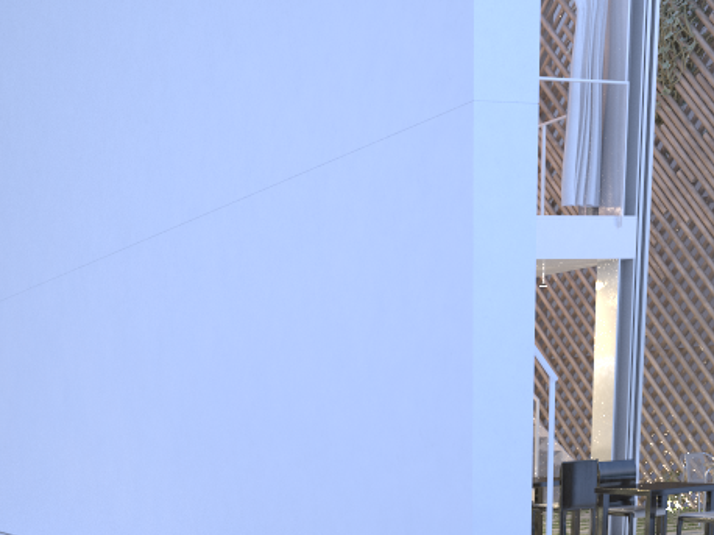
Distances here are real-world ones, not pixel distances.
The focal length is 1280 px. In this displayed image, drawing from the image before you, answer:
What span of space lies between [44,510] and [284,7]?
398cm

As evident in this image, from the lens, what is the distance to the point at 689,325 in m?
8.23

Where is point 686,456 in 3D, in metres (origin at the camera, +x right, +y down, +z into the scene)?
(1.77, 0.93, 7.27)

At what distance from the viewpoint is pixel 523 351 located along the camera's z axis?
3.70 meters

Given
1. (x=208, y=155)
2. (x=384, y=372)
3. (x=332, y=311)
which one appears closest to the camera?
(x=384, y=372)

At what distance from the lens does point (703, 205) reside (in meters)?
8.24

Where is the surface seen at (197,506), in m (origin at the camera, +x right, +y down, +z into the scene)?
(-0.65, 0.89, 5.45)

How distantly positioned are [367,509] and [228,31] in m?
1.75

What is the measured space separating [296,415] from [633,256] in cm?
223

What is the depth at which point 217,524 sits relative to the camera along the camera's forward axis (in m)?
5.26

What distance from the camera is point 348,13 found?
4.28 metres

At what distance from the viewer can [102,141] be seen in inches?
250

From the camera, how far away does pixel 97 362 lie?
6.60m

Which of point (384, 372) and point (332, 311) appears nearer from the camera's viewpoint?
point (384, 372)

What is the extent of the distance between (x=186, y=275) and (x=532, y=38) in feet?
6.86

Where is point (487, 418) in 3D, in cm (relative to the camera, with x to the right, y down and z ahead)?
(35, 37, 364)

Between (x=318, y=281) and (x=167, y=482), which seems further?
(x=167, y=482)

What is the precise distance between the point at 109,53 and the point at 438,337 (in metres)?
2.89

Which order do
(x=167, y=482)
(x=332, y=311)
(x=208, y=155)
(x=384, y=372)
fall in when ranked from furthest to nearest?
(x=167, y=482)
(x=208, y=155)
(x=332, y=311)
(x=384, y=372)

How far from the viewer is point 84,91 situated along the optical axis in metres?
6.53

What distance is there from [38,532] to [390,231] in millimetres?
4601

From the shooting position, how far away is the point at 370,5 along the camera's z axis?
417 centimetres

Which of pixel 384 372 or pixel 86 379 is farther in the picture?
pixel 86 379
